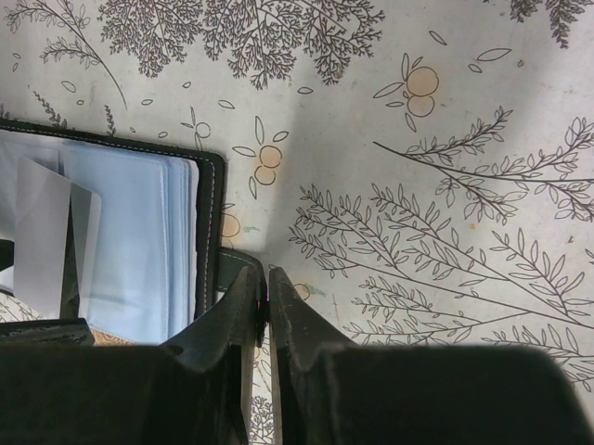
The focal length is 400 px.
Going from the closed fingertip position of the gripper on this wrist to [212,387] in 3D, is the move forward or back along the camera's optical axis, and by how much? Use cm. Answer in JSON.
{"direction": "back", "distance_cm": 10.4}

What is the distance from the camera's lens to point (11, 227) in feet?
0.687

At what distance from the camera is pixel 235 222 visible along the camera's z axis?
6.81 inches

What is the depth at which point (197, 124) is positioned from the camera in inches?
6.55

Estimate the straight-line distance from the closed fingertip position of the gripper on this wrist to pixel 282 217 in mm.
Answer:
29

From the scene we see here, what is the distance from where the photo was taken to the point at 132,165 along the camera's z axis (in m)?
0.167

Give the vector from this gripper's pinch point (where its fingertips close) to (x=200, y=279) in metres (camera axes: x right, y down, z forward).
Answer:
(-0.030, 0.005, 0.028)

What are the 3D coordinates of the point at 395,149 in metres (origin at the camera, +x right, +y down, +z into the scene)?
(0.035, -0.026, 0.148)

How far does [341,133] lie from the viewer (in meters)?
0.152

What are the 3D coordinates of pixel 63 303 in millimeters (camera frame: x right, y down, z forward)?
(-122, 42, 199)

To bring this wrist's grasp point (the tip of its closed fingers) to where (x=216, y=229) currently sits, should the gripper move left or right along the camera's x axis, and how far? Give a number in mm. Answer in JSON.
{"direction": "left", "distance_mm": 22}

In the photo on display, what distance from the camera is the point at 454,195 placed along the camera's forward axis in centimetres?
14.6

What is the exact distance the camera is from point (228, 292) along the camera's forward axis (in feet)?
0.372

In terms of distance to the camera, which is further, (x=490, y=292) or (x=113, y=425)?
(x=490, y=292)

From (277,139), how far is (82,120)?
98 millimetres

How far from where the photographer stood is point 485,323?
6.09 inches

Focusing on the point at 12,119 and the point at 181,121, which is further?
the point at 12,119

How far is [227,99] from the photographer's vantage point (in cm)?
16.0

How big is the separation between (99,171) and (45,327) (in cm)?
6.9

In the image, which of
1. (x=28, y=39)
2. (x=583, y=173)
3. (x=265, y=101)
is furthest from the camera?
(x=28, y=39)

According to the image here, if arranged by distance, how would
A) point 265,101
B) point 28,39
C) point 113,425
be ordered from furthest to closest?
point 28,39 > point 265,101 > point 113,425

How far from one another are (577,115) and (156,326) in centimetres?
18.3

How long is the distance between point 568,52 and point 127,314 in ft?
0.658

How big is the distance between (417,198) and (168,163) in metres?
0.099

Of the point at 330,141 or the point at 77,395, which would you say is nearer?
the point at 77,395

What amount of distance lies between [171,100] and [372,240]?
102 mm

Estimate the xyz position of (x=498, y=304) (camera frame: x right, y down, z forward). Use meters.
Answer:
(0.073, 0.030, 0.152)
